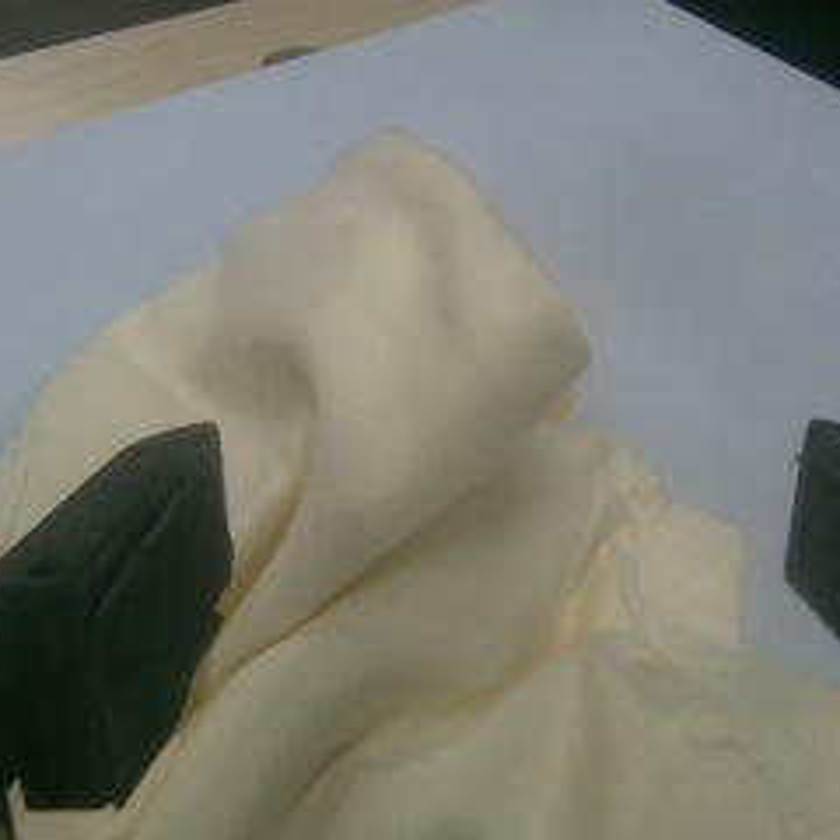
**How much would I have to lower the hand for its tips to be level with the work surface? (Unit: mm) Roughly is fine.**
around 111 millimetres

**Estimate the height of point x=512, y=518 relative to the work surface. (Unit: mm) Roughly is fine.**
around 67 millimetres

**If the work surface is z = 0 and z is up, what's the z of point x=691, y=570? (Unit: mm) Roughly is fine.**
around 43 millimetres

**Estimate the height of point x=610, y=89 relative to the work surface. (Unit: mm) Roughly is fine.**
around 0 millimetres

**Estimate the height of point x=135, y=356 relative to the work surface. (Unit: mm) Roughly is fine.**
around 39 millimetres

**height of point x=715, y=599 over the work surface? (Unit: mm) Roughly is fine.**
around 43 millimetres

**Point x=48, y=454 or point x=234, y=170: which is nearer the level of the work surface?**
point x=234, y=170

